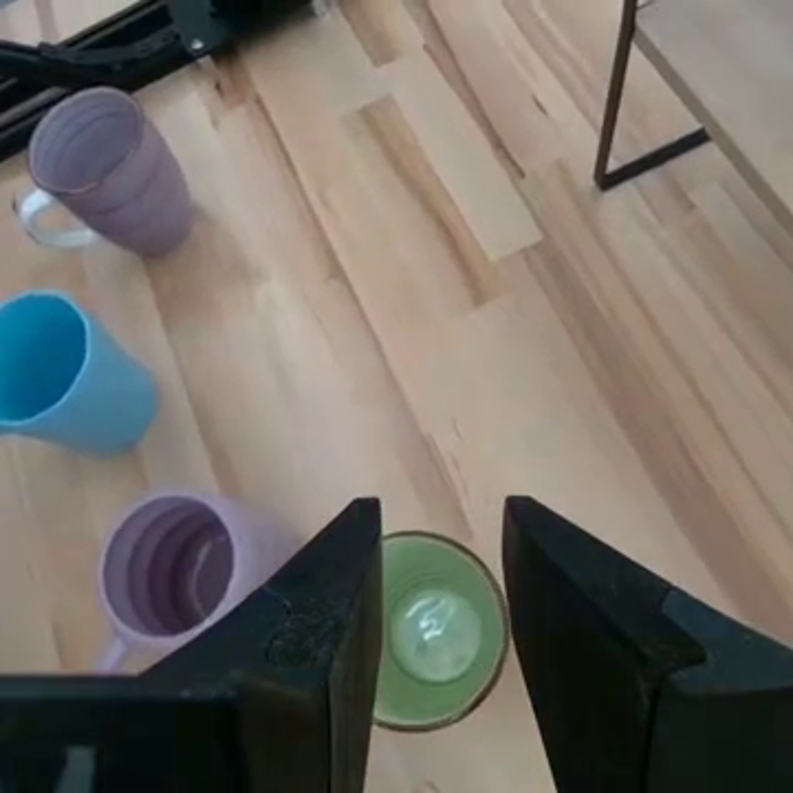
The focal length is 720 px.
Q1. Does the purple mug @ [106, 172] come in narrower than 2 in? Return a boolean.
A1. false

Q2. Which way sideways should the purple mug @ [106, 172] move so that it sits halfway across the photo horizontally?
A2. right

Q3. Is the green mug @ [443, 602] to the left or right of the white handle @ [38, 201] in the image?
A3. right

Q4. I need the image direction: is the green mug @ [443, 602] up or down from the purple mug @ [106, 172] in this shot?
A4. down

